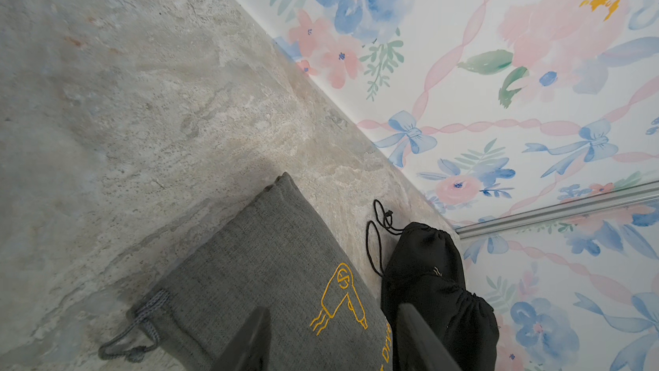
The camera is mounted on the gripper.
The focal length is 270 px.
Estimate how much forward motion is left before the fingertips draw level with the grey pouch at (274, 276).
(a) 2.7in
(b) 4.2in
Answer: b
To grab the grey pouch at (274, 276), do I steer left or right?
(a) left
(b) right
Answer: a
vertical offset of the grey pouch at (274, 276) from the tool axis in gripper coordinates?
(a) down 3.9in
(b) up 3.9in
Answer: a
